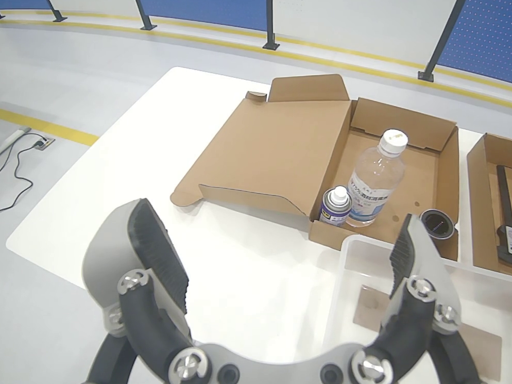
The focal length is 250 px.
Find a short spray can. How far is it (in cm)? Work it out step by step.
Position in the image: (336, 209)
Edges: (322, 200), (349, 209)
Size in pixels = √((349 − 322)² + (209 − 200)²) = 28 px
True size ≈ 4.0 cm
Depth = focal length × true size ÷ size in pixels = 250 × 4.0 ÷ 28 = 35.7 cm
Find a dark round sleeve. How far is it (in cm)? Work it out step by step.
Position in the image: (438, 225)
Edges: (429, 209), (447, 239)
Size in pixels = √((447 − 429)² + (239 − 209)²) = 35 px
True size ≈ 4.9 cm
Depth = focal length × true size ÷ size in pixels = 250 × 4.9 ÷ 35 = 35.0 cm
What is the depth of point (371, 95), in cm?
195.8
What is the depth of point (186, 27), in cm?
259.2
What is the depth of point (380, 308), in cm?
36.3
